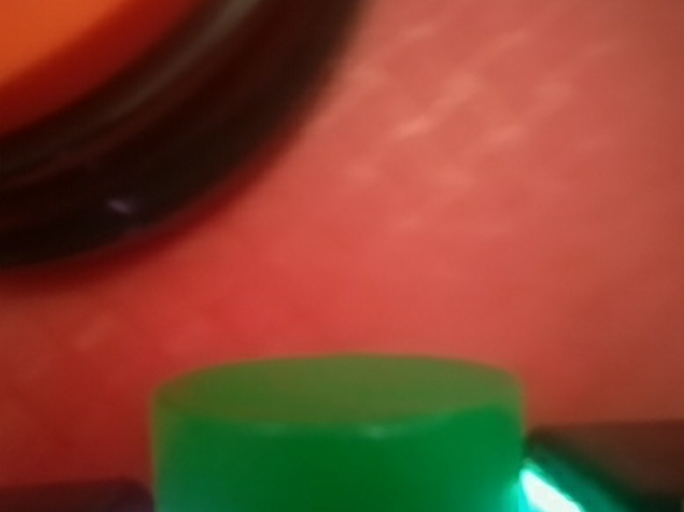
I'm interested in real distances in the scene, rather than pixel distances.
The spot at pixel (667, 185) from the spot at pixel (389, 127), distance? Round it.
Roughly 4 centimetres

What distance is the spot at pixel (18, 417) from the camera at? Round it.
Roughly 8 centimetres

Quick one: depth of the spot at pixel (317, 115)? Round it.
Roughly 8 centimetres

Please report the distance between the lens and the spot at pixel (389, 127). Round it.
Roughly 8 centimetres

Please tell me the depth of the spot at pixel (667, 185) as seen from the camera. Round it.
Roughly 8 centimetres

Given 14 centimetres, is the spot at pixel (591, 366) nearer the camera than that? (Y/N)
Y

